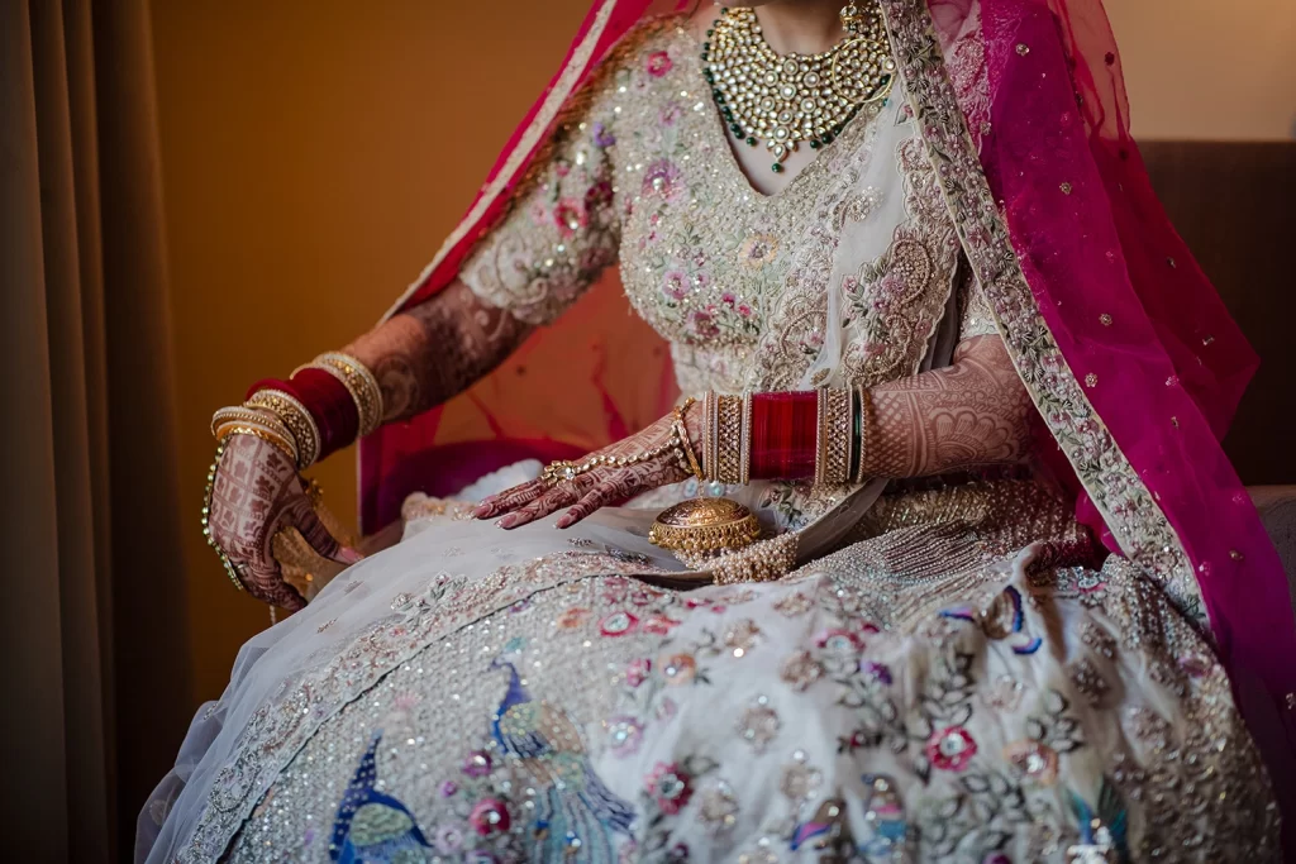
Looking at this photo, is the spot at [1210, 205] farther from the camera than the red bangle at [320, 406]?
A) Yes
B) No
A)

What is the true 3D distance from the embroidered blouse at [730, 232] to the red bangle at [320, 406]?
A) 14 cm
B) 31 cm
B)

Out of the spot at [237, 287] and the gold bangle at [832, 438], which one is the farther away?
A) the spot at [237, 287]
B) the gold bangle at [832, 438]
A)

Where along the depth axis is the embroidered blouse at [730, 232], counting from the camera?
A) 62 cm
B) 256 cm
C) 30 cm
D) 126 cm
D)

what is distance between the spot at [532, 60] and the gold bangle at [832, 438]
A) 456 cm
B) 82 cm
C) 146 cm
D) 258 cm
B)

camera to the spot at [532, 60] distance pls
A) 185 cm
B) 46 cm
C) 117 cm
D) 74 cm
A)

Need depth of the spot at [592, 340] from the camera.
A) 147 cm
B) 72 cm
C) 35 cm
D) 17 cm
A)

